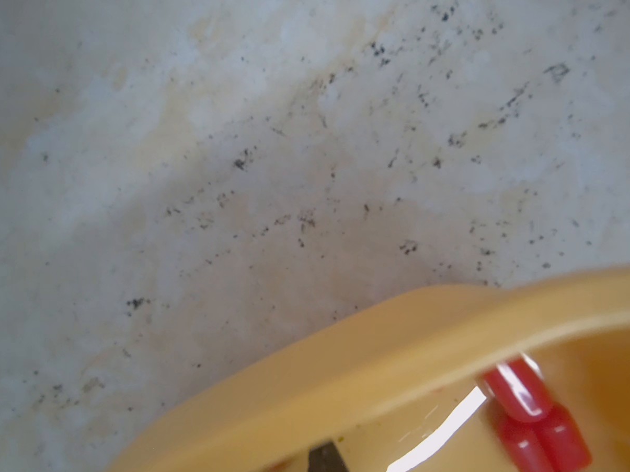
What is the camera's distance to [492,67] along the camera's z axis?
0.11 metres

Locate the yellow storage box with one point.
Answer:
(353, 351)

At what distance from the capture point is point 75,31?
93mm

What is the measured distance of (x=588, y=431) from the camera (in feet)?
0.36

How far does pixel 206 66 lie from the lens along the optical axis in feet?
0.32

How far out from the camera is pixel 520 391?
101 millimetres

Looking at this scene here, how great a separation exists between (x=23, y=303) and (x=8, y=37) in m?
0.07

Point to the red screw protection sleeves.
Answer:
(537, 437)

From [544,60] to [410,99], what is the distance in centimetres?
3.7

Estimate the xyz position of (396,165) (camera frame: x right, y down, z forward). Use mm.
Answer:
(22, -19, 105)

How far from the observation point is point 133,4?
0.310ft

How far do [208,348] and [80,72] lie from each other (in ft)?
0.28

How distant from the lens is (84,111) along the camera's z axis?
0.309 ft

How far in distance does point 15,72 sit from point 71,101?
0.060ft

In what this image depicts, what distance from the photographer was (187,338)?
10.0cm

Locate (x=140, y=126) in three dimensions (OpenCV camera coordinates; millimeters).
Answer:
(-51, -30, 96)
